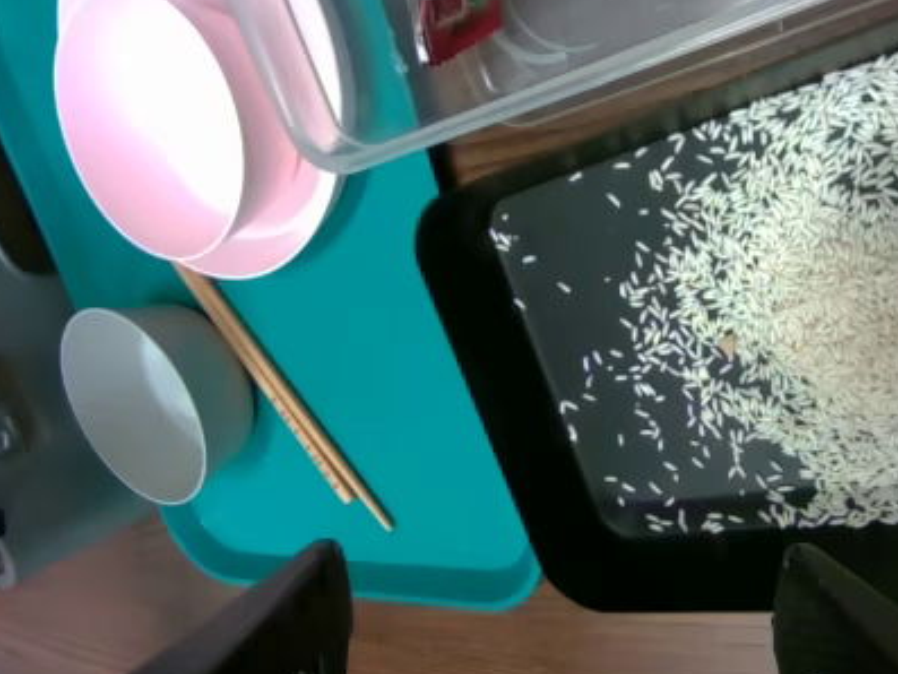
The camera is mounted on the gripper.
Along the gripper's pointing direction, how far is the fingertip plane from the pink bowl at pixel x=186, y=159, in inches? Looks like 12.1 in.
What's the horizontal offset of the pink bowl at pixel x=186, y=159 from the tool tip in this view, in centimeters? It's 19.7 cm left.
